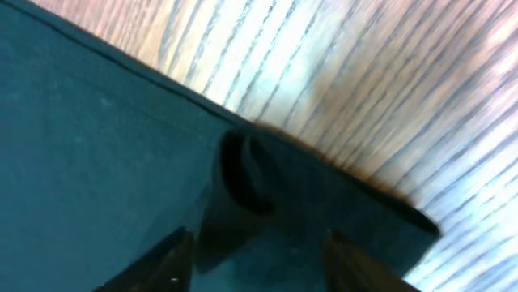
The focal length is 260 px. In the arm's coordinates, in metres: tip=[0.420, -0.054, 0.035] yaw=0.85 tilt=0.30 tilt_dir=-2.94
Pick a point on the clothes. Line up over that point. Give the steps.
Clothes: pixel (96, 154)
Where the gripper would land: (274, 197)
Offset right in the picture ~ -0.109 m
Offset up in the picture ~ 0.012 m
Picture right, in the arm's axes = (cos(yaw), sin(yaw)) = (cos(0.85), sin(0.85)) = (0.660, 0.751)
Picture up, in the arm's axes = (-sin(yaw), cos(yaw)) = (-0.751, 0.660)
Move = offset right * picture right + offset up * picture up = -0.109 * (0.660, 0.751) + 0.012 * (-0.751, 0.660) = (-0.081, -0.074) m
Target = tip + move = (0.420, -0.054) + (-0.081, -0.074) = (0.339, -0.128) m
Distance to move = sqrt((-0.081)**2 + (-0.074)**2) = 0.110 m
Already lined up (within 0.02 m)? 0.110 >= 0.02, so no
